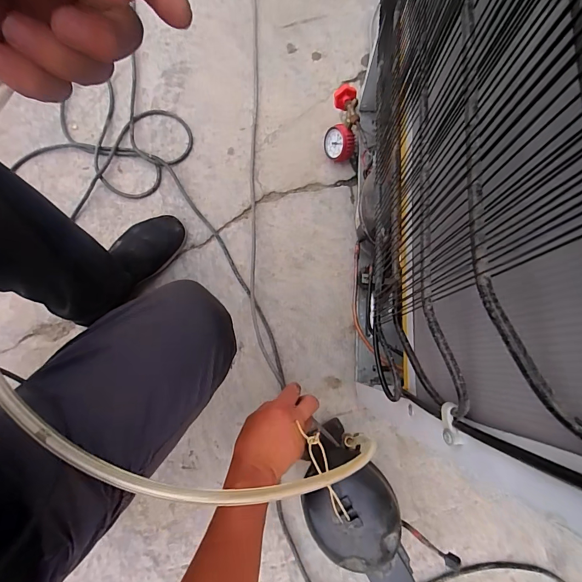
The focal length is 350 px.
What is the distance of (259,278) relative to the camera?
0.678m

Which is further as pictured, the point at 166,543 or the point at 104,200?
the point at 104,200

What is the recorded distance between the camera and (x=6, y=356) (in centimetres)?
65.0

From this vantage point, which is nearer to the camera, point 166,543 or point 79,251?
point 79,251

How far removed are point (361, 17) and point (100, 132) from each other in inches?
25.64

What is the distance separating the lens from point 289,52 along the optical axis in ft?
2.614

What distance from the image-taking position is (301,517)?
23.60 inches

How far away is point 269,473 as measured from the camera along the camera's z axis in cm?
46.1

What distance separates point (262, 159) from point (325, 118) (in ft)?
0.541

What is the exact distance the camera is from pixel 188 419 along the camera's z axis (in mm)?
408

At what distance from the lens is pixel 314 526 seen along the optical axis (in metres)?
0.465

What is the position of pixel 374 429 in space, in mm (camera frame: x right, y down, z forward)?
(149, 247, 627)

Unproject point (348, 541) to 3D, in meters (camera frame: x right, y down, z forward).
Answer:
(0.074, 0.324, 0.454)

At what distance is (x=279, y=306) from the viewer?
2.181ft

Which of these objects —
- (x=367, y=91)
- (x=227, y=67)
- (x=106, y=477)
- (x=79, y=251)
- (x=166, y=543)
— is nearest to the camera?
(x=106, y=477)

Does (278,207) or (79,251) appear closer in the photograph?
(79,251)

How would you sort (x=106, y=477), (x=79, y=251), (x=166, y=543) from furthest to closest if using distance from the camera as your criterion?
1. (x=166, y=543)
2. (x=79, y=251)
3. (x=106, y=477)

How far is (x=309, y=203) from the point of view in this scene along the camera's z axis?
2.349ft

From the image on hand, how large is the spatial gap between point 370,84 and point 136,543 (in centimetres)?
94.1

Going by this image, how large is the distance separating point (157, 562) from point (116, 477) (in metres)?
0.568

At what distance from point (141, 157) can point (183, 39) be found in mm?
314

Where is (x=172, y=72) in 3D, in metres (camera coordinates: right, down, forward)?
(-0.267, -0.491, 0.785)

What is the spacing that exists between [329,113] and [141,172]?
420 millimetres
